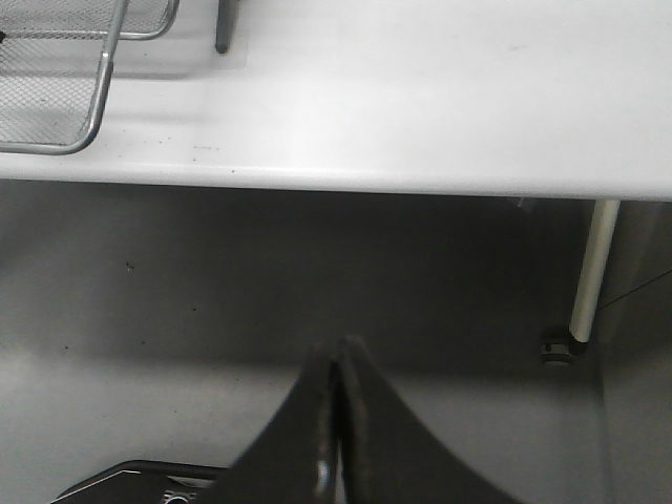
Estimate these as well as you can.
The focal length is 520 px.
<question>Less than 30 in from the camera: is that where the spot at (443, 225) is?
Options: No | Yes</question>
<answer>No</answer>
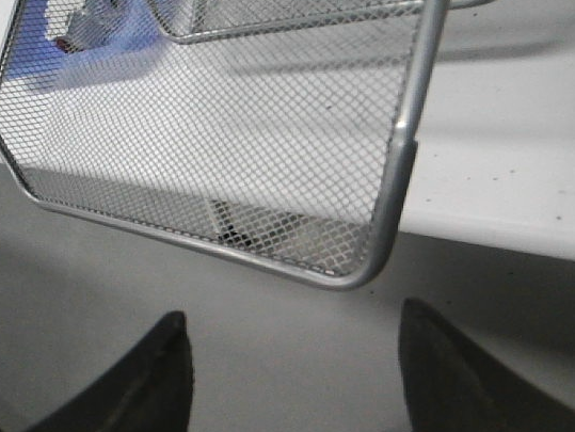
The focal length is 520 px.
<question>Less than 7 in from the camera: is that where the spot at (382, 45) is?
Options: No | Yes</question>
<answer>No</answer>
